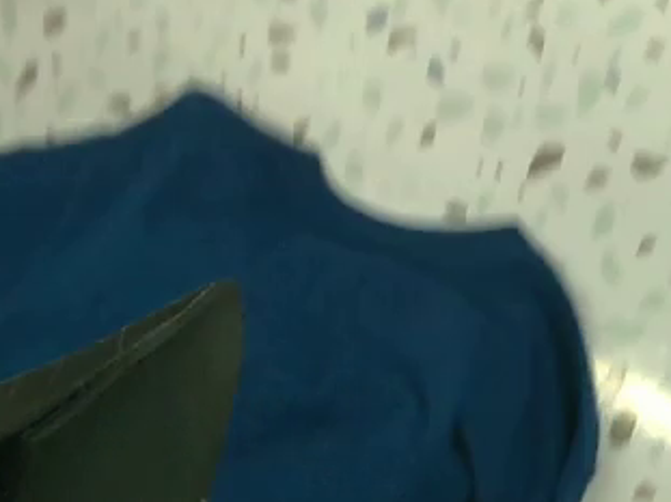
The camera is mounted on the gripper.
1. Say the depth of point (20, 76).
0.647 m
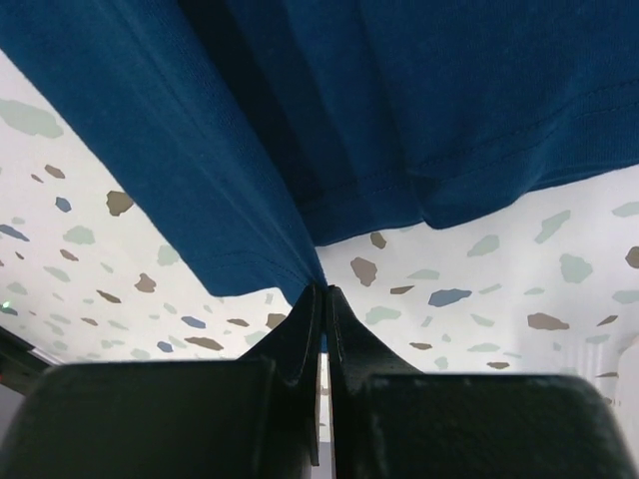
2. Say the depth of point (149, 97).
0.132 m
